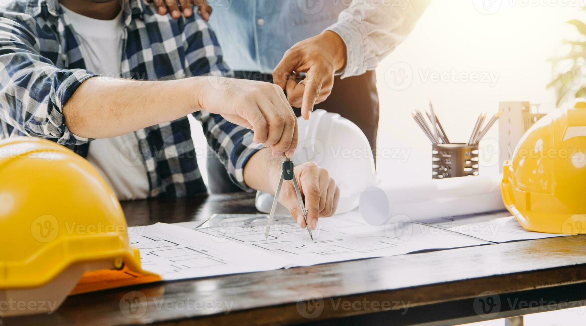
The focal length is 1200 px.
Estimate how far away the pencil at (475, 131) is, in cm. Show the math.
Edge pixels: (483, 113), (470, 145)
Real size across the line of sight ≈ 5.9 cm
Size in the image = √((483 − 470)² + (145 − 113)²) = 35 px
Distance = focal length × real size ÷ size in the image = 1200 × 5.9 ÷ 35 = 202.3 cm
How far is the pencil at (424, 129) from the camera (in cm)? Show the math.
Edge pixels: (414, 112), (436, 143)
Real size across the line of sight ≈ 7.1 cm
Size in the image = √((436 − 414)² + (143 − 112)²) = 38 px
Distance = focal length × real size ÷ size in the image = 1200 × 7.1 ÷ 38 = 224.2 cm
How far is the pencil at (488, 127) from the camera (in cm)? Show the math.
Edge pixels: (501, 111), (475, 142)
Real size across the line of sight ≈ 7.2 cm
Size in the image = √((501 − 475)² + (142 − 111)²) = 40 px
Distance = focal length × real size ÷ size in the image = 1200 × 7.2 ÷ 40 = 216.0 cm
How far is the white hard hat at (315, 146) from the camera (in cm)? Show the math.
Edge pixels: (257, 192), (362, 192)
Real size across the line of sight ≈ 17.1 cm
Size in the image = 362 − 257 = 105 px
Distance = focal length × real size ÷ size in the image = 1200 × 17.1 ÷ 105 = 195.4 cm
